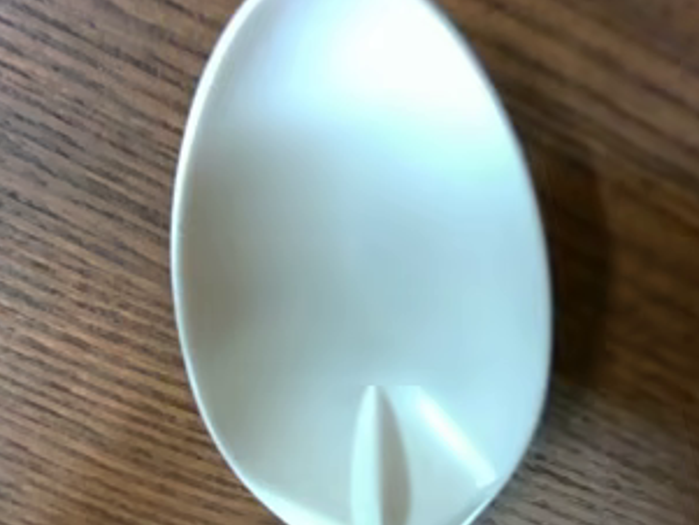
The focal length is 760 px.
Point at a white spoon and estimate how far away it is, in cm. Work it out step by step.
Position in the image: (361, 263)
Opposite edges: (193, 383), (549, 348)
Span in the image = sqrt((549 - 193)^2 + (383 - 348)^2) = 358 px
Real span ≈ 3.7 cm
Distance = focal length * real span / span in the image = 760 * 3.7 / 358 = 7.9 cm
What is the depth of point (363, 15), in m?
0.062
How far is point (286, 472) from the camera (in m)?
0.084
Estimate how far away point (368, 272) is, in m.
0.077
